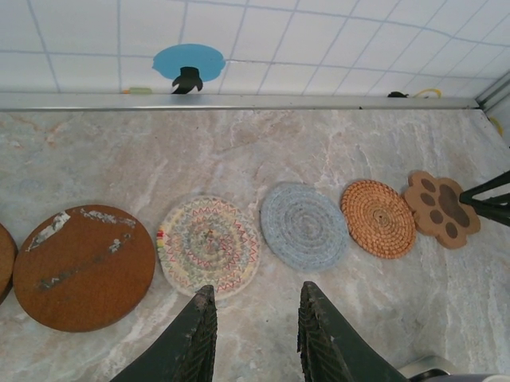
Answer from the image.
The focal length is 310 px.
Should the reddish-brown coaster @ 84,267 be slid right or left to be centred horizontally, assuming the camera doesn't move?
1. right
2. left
1
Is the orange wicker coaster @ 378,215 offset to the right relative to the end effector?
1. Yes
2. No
1
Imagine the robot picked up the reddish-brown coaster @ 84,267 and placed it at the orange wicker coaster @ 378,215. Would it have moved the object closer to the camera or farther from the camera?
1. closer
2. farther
2
